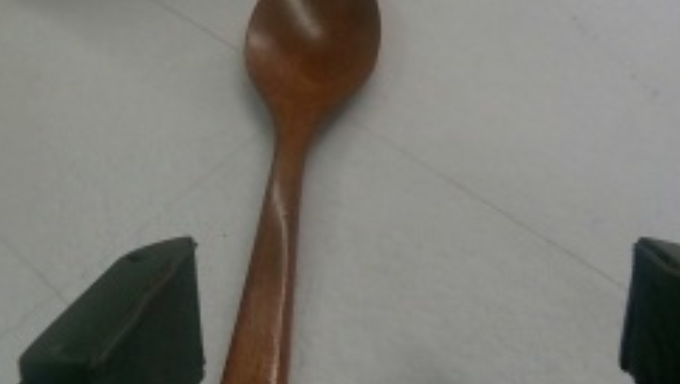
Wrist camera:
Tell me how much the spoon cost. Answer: Can't tell from the photo.
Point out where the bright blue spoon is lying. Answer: The spoon is brown, not blue; it's on a pale surface.
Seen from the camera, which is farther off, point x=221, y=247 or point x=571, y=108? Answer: point x=571, y=108
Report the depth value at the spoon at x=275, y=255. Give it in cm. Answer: 14.9 centimetres
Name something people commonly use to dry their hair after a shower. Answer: A towel.
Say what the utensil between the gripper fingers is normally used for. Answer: Eating or stirring food.
